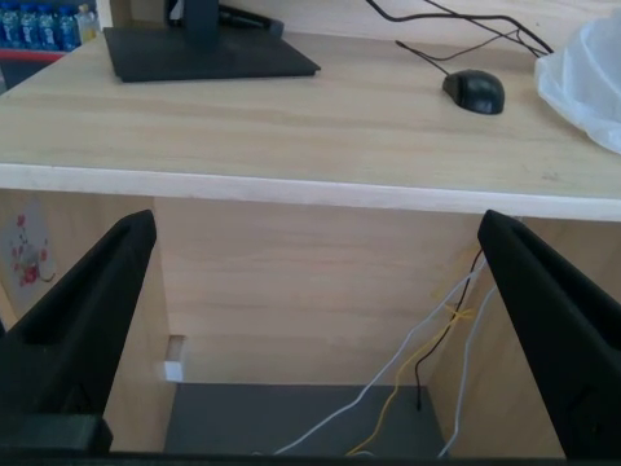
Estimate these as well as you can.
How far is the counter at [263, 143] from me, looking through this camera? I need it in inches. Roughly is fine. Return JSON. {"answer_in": 13}
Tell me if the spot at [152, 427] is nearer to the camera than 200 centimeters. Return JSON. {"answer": true}
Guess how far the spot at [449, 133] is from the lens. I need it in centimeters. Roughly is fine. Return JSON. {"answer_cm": 39}
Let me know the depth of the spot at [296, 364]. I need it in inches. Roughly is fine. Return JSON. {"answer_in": 44}
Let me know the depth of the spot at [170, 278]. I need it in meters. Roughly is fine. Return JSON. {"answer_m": 0.89}
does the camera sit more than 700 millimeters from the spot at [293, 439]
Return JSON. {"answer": true}
